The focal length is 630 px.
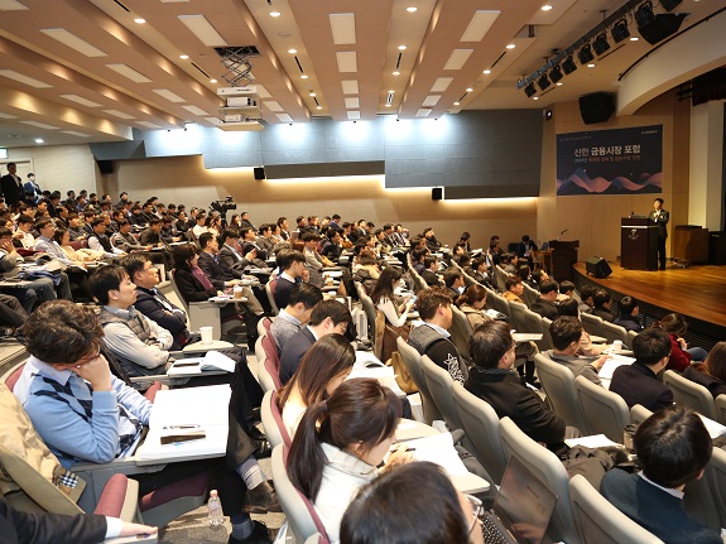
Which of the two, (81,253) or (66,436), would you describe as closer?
(66,436)

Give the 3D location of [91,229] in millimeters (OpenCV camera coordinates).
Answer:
(-4674, -740, 10901)

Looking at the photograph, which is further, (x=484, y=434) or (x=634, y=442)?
(x=484, y=434)

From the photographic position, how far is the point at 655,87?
1156 cm

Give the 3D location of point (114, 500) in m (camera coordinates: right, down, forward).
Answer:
(-0.86, 0.79, 2.18)

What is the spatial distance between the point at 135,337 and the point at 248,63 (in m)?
7.07

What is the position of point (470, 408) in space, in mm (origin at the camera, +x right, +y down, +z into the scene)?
(481, 611, 2791)

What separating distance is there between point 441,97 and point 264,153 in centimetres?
624

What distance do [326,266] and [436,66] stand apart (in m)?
3.96

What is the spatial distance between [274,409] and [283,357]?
1121 mm

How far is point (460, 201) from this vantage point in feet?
63.3

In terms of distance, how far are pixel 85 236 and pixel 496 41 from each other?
7.13 m

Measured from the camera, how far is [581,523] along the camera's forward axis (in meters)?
1.95

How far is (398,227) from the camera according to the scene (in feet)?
55.3

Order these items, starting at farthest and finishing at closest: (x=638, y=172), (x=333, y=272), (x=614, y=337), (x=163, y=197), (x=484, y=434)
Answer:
(x=163, y=197) > (x=638, y=172) > (x=333, y=272) > (x=614, y=337) > (x=484, y=434)

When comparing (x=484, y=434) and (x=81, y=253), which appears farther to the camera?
(x=81, y=253)

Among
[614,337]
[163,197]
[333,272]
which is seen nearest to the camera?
[614,337]

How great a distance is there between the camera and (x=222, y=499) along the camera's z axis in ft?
9.46

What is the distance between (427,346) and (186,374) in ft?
4.73

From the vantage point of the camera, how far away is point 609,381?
13.2 ft

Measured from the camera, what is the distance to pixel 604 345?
16.5 feet

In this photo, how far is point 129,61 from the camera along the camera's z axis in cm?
968

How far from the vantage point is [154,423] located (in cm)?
269
